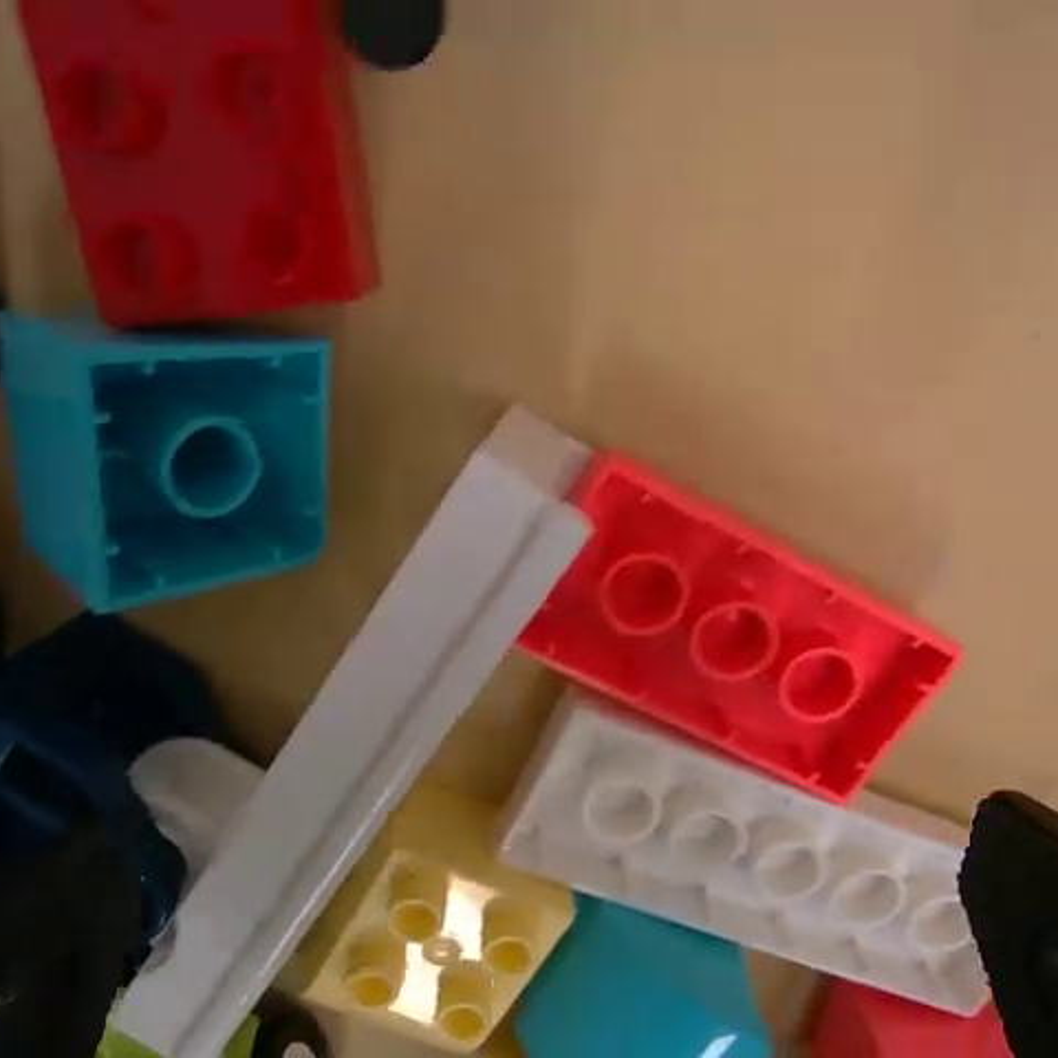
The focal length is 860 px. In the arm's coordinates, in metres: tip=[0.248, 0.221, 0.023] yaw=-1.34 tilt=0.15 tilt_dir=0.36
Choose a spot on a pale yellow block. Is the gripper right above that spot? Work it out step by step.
Pale yellow block: pixel (435, 929)
Where the gripper would land: (556, 686)
Offset right in the image ≈ -0.020 m
Offset up in the image ≈ -0.040 m
Image right, in the arm's axes = (cos(yaw), sin(yaw)) = (cos(-1.34), sin(-1.34)) = (0.229, -0.973)
Image up, in the arm's axes = (-sin(yaw), cos(yaw)) = (0.973, 0.229)
Move = offset right * image right + offset up * image up = -0.020 * (0.229, -0.973) + (-0.040) * (0.973, 0.229) = (-0.044, 0.010) m
Goal = tip + move = (0.248, 0.221) + (-0.044, 0.010) = (0.204, 0.231) m
Length of the move = sqrt((-0.044)^2 + 0.010^2) = 0.045 m
Lined up (within 0.02 m)? 0.045 >= 0.02, so no
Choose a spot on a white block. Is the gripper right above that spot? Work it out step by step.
White block: pixel (739, 847)
Where the gripper would land: (556, 686)
Offset right in the image ≈ 0.030 m
Offset up in the image ≈ -0.030 m
Image right, in the arm's axes = (cos(yaw), sin(yaw)) = (cos(-1.34), sin(-1.34)) = (0.229, -0.973)
Image up, in the arm's axes = (-sin(yaw), cos(yaw)) = (0.973, 0.229)
Move = offset right * image right + offset up * image up = 0.030 * (0.229, -0.973) + (-0.030) * (0.973, 0.229) = (-0.022, -0.036) m
Goal = tip + move = (0.248, 0.221) + (-0.022, -0.036) = (0.226, 0.185) m
Length of the move = sqrt((-0.022)^2 + (-0.036)^2) = 0.042 m
Lined up (within 0.02 m)? 0.042 >= 0.02, so no
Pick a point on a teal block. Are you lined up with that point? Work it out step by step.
Teal block: pixel (179, 463)
Where the gripper would land: (556, 686)
Offset right in the image ≈ -0.049 m
Offset up in the image ≈ 0.037 m
Image right, in the arm's axes = (cos(yaw), sin(yaw)) = (cos(-1.34), sin(-1.34)) = (0.229, -0.973)
Image up, in the arm's axes = (-sin(yaw), cos(yaw)) = (0.973, 0.229)
Move = offset right * image right + offset up * image up = -0.049 * (0.229, -0.973) + 0.037 * (0.973, 0.229) = (0.025, 0.056) m
Goal = tip + move = (0.248, 0.221) + (0.025, 0.056) = (0.273, 0.277) m
Length of the move = sqrt(0.025^2 + 0.056^2) = 0.061 m
Lined up (within 0.02 m)? 0.061 >= 0.02, so no
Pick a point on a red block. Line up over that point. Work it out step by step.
Red block: pixel (739, 624)
Where the gripper would land: (556, 686)
Offset right in the image ≈ 0.028 m
Offset up in the image ≈ 0.009 m
Image right, in the arm's axes = (cos(yaw), sin(yaw)) = (cos(-1.34), sin(-1.34)) = (0.229, -0.973)
Image up, in the arm's axes = (-sin(yaw), cos(yaw)) = (0.973, 0.229)
Move = offset right * image right + offset up * image up = 0.028 * (0.229, -0.973) + 0.009 * (0.973, 0.229) = (0.015, -0.025) m
Goal = tip + move = (0.248, 0.221) + (0.015, -0.025) = (0.263, 0.196) m
Length of the move = sqrt(0.015^2 + (-0.025)^2) = 0.029 m
Already lined up (within 0.02 m)? 0.029 >= 0.02, so no
